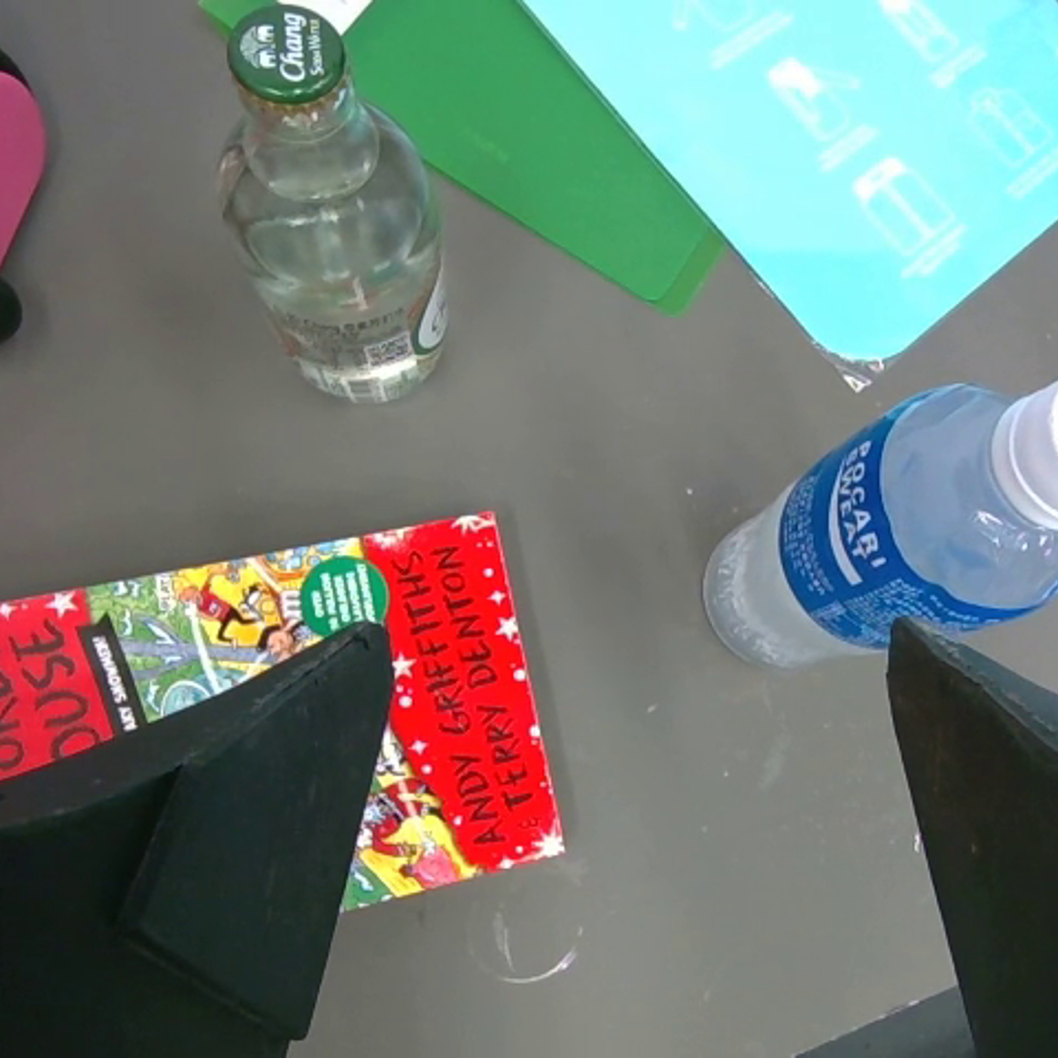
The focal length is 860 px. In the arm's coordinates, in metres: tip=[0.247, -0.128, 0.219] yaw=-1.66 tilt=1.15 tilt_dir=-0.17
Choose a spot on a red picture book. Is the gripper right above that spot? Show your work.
Red picture book: pixel (42, 677)
Going straight down, the gripper lands at: (553, 714)
Offset right in the picture: about -0.178 m
Offset up in the picture: about 0.008 m
Picture right, in the arm's axes = (cos(yaw), sin(yaw)) = (cos(-1.66), sin(-1.66)) = (-0.089, -0.996)
Picture up, in the arm's axes = (-sin(yaw), cos(yaw)) = (0.996, -0.089)
Move = offset right * picture right + offset up * picture up = -0.178 * (-0.089, -0.996) + 0.008 * (0.996, -0.089) = (0.024, 0.177) m
Target = tip + move = (0.247, -0.128) + (0.024, 0.177) = (0.271, 0.049) m
Length of the move = sqrt(0.024^2 + 0.177^2) = 0.179 m
Lined up (within 0.02 m)? 0.179 >= 0.02, so no
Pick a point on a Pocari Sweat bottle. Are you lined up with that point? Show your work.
Pocari Sweat bottle: pixel (951, 519)
Going straight down, the gripper lands at: (553, 714)
Offset right in the picture: about 0.078 m
Offset up in the picture: about 0.034 m
Picture right, in the arm's axes = (cos(yaw), sin(yaw)) = (cos(-1.66), sin(-1.66)) = (-0.089, -0.996)
Picture up, in the arm's axes = (-sin(yaw), cos(yaw)) = (0.996, -0.089)
Move = offset right * picture right + offset up * picture up = 0.078 * (-0.089, -0.996) + 0.034 * (0.996, -0.089) = (0.027, -0.081) m
Target = tip + move = (0.247, -0.128) + (0.027, -0.081) = (0.274, -0.209) m
Length of the move = sqrt(0.027^2 + (-0.081)^2) = 0.085 m
Lined up (within 0.02 m)? 0.085 >= 0.02, so no
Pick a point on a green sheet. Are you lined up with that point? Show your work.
Green sheet: pixel (474, 82)
Going straight down, the gripper lands at: (553, 714)
Offset right in the picture: about -0.045 m
Offset up in the picture: about 0.282 m
Picture right, in the arm's axes = (cos(yaw), sin(yaw)) = (cos(-1.66), sin(-1.66)) = (-0.089, -0.996)
Picture up, in the arm's axes = (-sin(yaw), cos(yaw)) = (0.996, -0.089)
Move = offset right * picture right + offset up * picture up = -0.045 * (-0.089, -0.996) + 0.282 * (0.996, -0.089) = (0.285, 0.020) m
Target = tip + move = (0.247, -0.128) + (0.285, 0.020) = (0.532, -0.108) m
Length of the move = sqrt(0.285^2 + 0.020^2) = 0.286 m
Lined up (within 0.02 m)? 0.286 >= 0.02, so no
